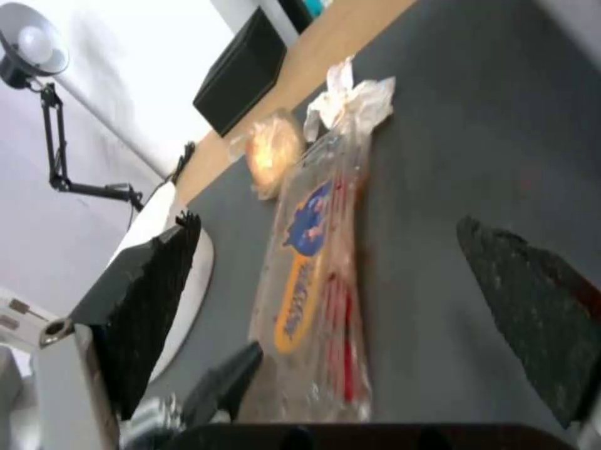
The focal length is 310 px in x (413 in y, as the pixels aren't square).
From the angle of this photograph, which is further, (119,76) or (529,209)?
(119,76)

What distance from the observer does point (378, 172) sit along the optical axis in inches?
11.66

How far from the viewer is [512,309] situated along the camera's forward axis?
0.307ft

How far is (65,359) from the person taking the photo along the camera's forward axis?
0.07 metres

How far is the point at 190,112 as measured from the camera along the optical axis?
91.7 centimetres

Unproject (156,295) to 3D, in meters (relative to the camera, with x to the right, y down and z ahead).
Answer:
(-0.046, 0.017, 0.096)

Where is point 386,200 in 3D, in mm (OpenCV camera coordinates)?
(76, -15, 274)

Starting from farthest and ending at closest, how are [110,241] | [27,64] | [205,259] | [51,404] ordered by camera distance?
[110,241]
[27,64]
[205,259]
[51,404]

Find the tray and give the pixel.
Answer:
[312, 275]

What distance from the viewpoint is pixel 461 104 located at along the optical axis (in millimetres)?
264

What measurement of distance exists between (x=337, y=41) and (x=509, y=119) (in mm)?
359

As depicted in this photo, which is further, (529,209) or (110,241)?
(110,241)

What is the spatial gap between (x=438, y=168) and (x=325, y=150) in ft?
0.37

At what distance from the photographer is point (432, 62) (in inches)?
12.35

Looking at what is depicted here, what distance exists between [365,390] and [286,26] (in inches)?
31.17

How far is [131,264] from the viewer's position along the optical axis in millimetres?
93

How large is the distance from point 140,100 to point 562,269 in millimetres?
1047

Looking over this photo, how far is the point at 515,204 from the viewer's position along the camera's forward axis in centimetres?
19.5
